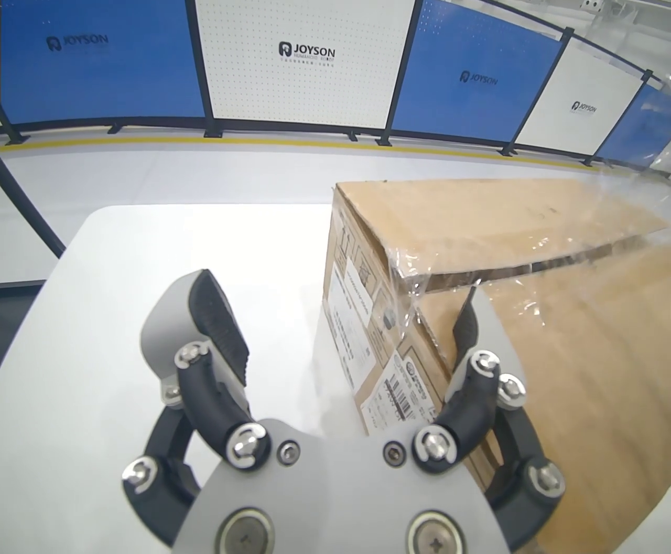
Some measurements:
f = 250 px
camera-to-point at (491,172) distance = 2.330 m
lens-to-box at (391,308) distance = 0.145 m
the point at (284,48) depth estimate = 1.681 m
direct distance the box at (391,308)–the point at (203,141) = 2.353 m
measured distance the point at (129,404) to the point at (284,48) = 2.278 m
